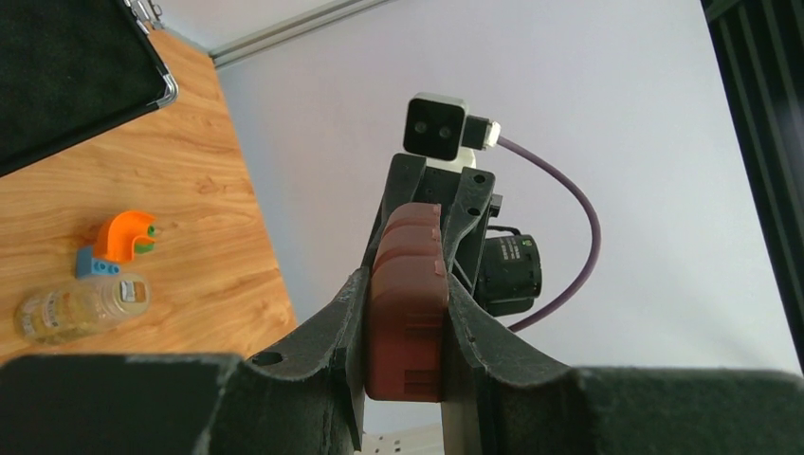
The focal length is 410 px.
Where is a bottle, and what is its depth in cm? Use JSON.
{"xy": [74, 312], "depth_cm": 34.0}
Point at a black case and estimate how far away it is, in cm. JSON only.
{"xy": [87, 80], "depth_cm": 27.7}
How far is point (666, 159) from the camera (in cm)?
78.5
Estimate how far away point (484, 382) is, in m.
0.063
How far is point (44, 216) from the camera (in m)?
0.398
